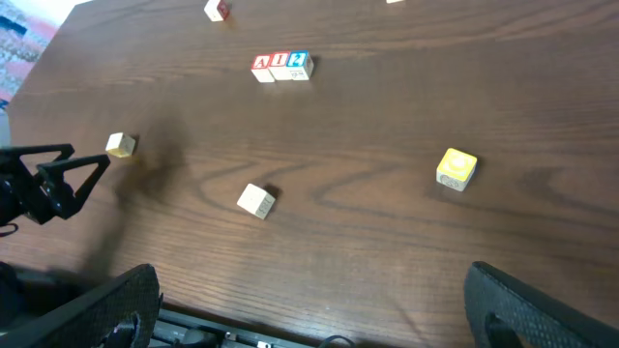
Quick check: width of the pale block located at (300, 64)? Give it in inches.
1.6 inches.
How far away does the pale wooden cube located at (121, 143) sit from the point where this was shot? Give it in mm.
528 millimetres.
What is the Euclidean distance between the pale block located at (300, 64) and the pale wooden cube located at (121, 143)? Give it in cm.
33.1 centimetres.
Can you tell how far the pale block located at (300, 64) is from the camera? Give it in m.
0.457 metres.
